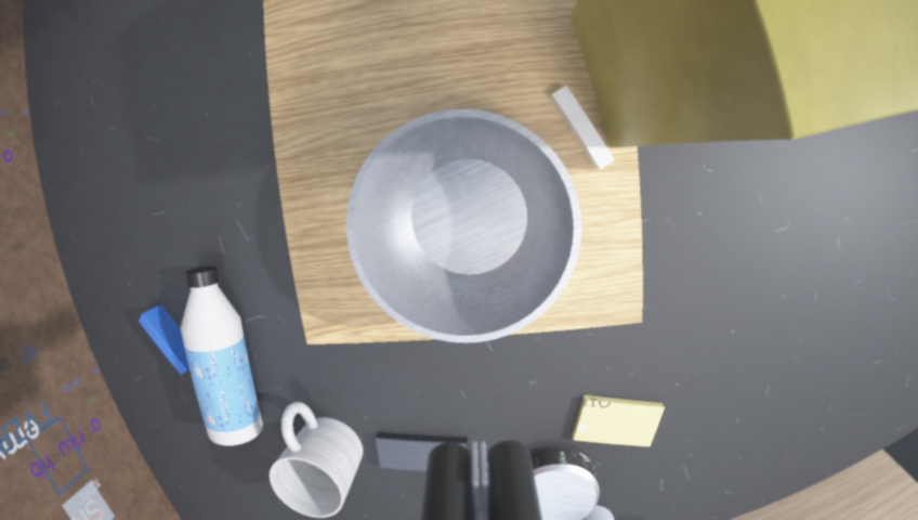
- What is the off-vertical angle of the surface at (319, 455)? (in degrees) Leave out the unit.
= 2
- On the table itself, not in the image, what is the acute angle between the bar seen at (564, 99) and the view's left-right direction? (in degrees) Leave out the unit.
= 56
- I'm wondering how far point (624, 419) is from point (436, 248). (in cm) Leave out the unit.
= 23
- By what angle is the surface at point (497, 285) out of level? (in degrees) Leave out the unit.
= 49
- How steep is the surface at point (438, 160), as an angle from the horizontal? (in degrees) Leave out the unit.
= 42
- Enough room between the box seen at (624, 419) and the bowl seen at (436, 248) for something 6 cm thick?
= Yes.
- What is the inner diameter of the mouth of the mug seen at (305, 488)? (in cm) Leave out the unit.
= 7
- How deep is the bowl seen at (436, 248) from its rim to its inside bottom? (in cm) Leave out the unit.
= 6
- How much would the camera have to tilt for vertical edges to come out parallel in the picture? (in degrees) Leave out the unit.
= 76
